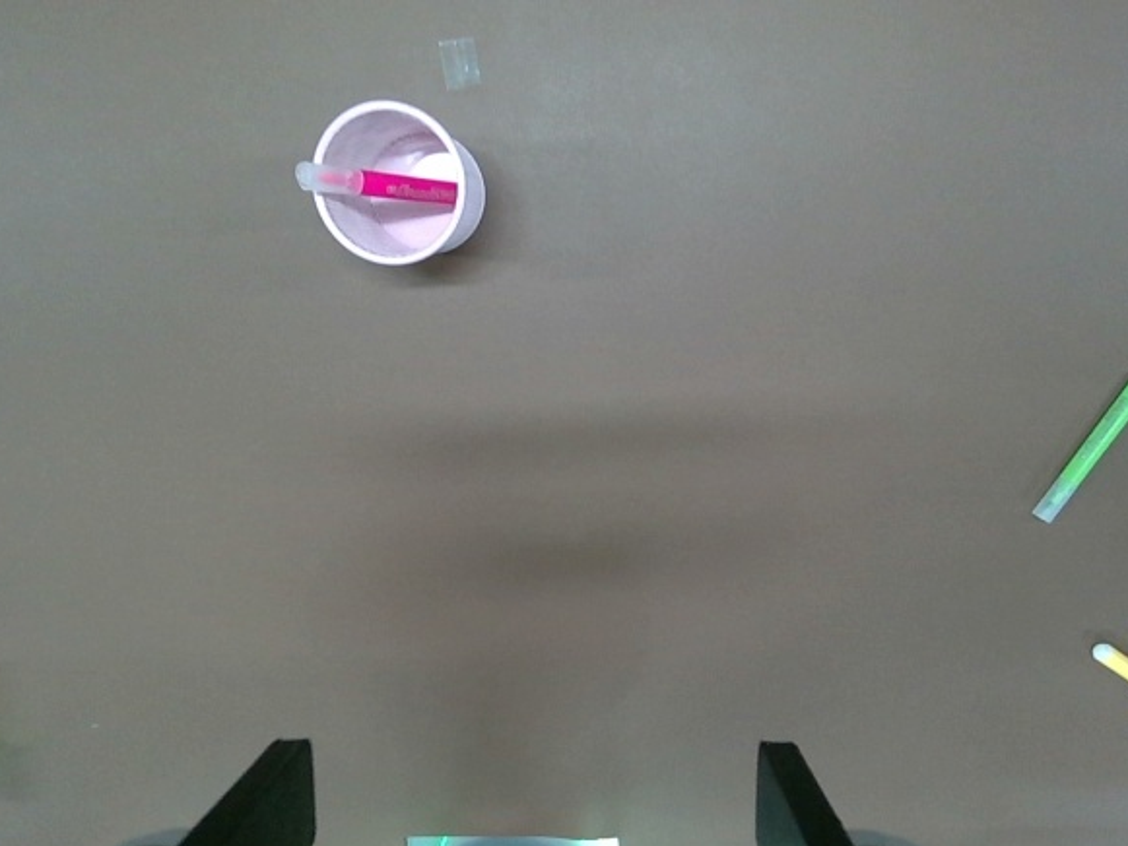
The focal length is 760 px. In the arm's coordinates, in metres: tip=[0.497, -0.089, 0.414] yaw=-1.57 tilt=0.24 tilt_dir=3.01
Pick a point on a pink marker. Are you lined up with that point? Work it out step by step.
Pink marker: pixel (319, 179)
Where the gripper would land: (588, 378)
Offset right in the picture ~ -0.147 m
Offset up in the picture ~ 0.138 m
Picture right, in the arm's axes = (cos(yaw), sin(yaw)) = (cos(-1.57), sin(-1.57)) = (0.001, -1.000)
Picture up, in the arm's axes = (-sin(yaw), cos(yaw)) = (1.000, 0.001)
Move = offset right * picture right + offset up * picture up = -0.147 * (0.001, -1.000) + 0.138 * (1.000, 0.001) = (0.138, 0.147) m
New position = tip + move = (0.497, -0.089) + (0.138, 0.147) = (0.635, 0.058) m
Length of the move = sqrt(0.138**2 + 0.147**2) = 0.202 m
Lined up (within 0.02 m)? 0.202 >= 0.02, so no
